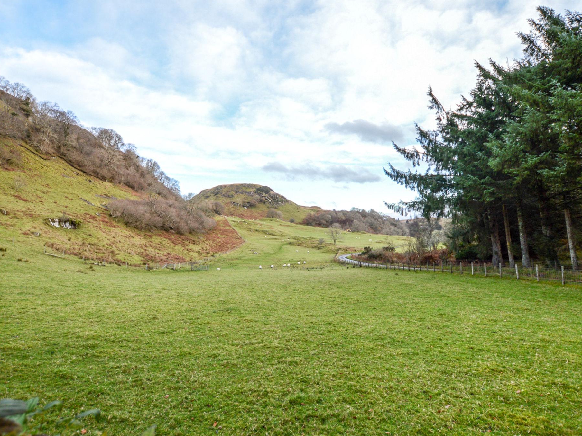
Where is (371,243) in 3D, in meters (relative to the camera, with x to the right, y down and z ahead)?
(21.51, 6.70, 72.76)

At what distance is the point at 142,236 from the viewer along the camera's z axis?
40.3 metres

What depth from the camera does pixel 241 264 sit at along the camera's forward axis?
3805 cm

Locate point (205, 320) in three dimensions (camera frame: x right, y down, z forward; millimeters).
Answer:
(-3252, 3840, 10005)

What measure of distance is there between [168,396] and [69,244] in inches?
1193

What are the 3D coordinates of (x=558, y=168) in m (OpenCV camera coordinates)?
(13.88, -2.61, 14.08)

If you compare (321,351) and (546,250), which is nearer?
(321,351)

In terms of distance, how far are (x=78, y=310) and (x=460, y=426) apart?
12.4 meters

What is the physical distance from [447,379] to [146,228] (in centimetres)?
4720

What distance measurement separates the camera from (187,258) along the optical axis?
127ft

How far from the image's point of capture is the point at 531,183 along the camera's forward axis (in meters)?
17.3

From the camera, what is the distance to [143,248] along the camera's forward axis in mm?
35491

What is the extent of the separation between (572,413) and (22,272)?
80.1 ft

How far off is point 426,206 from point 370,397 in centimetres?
2144

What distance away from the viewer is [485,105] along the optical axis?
21.6 meters

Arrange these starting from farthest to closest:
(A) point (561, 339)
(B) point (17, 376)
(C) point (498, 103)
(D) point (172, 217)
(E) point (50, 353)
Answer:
(D) point (172, 217) → (C) point (498, 103) → (A) point (561, 339) → (E) point (50, 353) → (B) point (17, 376)

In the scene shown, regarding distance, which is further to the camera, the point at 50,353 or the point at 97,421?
the point at 50,353

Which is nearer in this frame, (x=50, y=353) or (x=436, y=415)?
(x=436, y=415)

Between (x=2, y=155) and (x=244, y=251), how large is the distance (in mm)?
44046

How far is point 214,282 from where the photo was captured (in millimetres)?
19861

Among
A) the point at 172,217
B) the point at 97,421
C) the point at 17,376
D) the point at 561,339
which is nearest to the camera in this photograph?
the point at 97,421

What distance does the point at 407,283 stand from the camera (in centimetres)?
1822

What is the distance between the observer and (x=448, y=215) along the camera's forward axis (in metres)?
23.1
